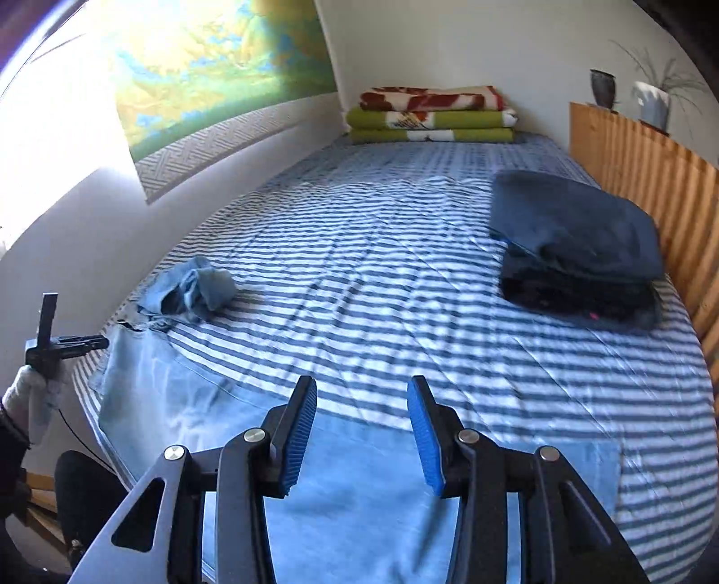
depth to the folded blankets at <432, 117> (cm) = 102.0
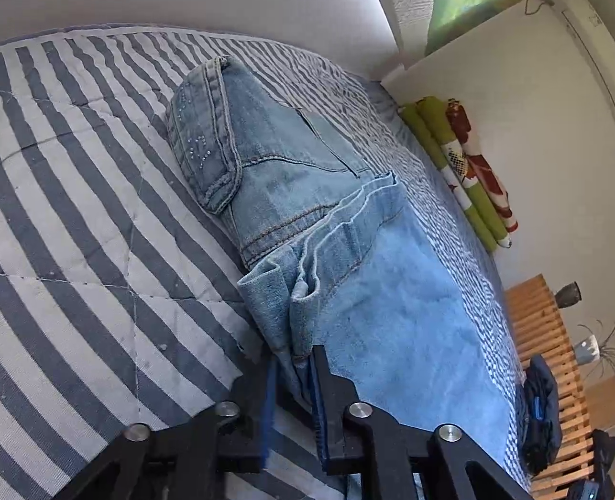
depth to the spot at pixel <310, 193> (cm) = 19.8
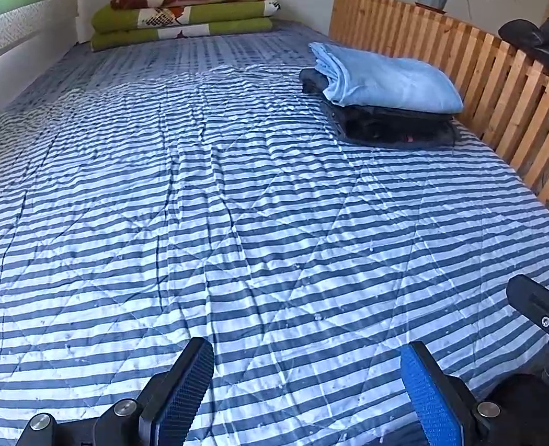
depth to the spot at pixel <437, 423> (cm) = 7.7
